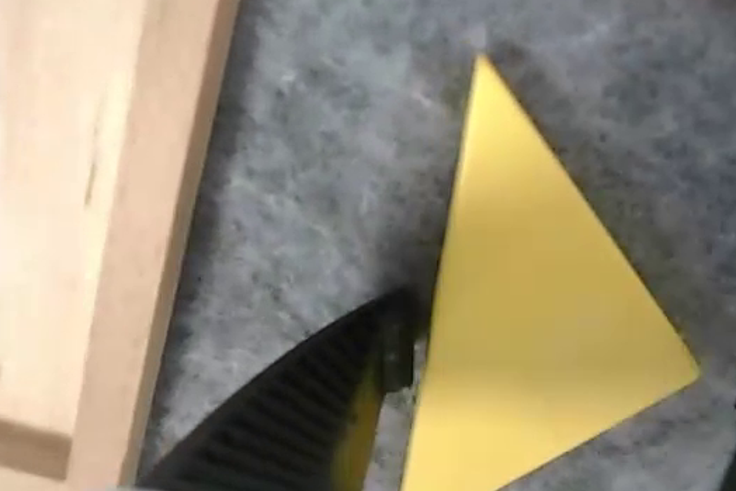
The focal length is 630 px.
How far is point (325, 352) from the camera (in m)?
0.101
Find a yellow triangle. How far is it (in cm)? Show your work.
Position in the image: (552, 345)
Opposite edges: (436, 297), (678, 339)
Size in the image = √((678 - 436)² + (339 - 297)²) = 246 px
Real size ≈ 4.2 cm
Distance from the camera = focal length × real size / size in the image = 630 × 4.2 / 246 = 10.8 cm
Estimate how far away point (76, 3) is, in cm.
9.6
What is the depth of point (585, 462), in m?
0.130
